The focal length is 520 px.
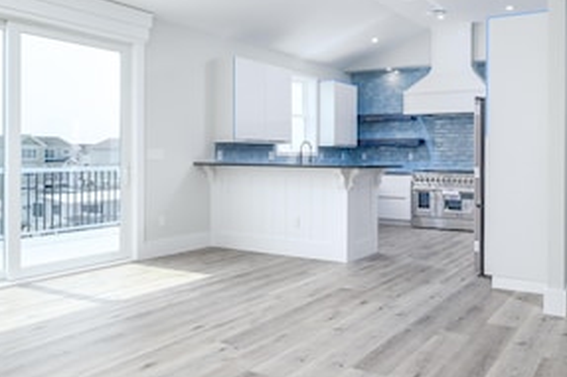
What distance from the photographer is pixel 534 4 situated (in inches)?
235

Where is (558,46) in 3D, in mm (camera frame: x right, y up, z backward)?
(1857, 960, -3229)

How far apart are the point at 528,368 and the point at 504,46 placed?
8.34 feet

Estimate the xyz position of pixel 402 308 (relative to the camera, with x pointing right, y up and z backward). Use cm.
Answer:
(88, -86, -368)

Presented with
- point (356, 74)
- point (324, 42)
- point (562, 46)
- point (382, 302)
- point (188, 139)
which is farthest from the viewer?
point (356, 74)

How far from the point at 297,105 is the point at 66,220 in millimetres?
4036

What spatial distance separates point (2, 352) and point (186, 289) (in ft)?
4.94

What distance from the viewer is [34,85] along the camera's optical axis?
513 cm

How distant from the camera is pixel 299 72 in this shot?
8.16 metres

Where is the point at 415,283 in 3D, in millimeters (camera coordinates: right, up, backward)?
(1172, -818, -4405)

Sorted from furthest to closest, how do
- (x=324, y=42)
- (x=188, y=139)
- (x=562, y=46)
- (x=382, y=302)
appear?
1. (x=324, y=42)
2. (x=188, y=139)
3. (x=382, y=302)
4. (x=562, y=46)

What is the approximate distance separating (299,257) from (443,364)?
124 inches

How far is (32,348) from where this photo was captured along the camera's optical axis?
3256mm

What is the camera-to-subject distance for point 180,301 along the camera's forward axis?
13.6ft

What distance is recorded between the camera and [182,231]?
20.9ft

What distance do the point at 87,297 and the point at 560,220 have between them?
11.7 feet

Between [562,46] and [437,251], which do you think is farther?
[437,251]

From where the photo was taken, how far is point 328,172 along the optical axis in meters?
5.53

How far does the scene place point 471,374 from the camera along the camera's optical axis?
2533mm

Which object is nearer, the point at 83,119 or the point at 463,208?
the point at 83,119

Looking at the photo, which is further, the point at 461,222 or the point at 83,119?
the point at 461,222

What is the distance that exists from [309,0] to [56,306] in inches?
169

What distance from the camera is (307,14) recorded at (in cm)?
665
